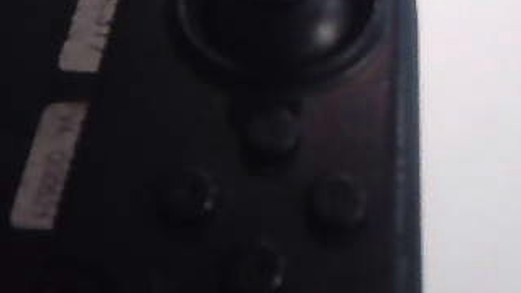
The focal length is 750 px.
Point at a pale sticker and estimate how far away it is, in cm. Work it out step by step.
Pixel: (48, 162)
Opposite edges: (29, 228), (66, 102)
Apparent size = sqrt((66 - 29)^2 + (228 - 102)^2) = 131 px
True size: about 1.9 cm
Depth = focal length * true size / apparent size = 750 * 1.9 / 131 = 10.9 cm
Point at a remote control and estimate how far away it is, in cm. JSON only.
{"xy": [104, 127], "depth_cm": 9.7}
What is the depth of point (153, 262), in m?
0.086
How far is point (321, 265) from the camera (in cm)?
8.4
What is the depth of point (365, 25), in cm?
10.2
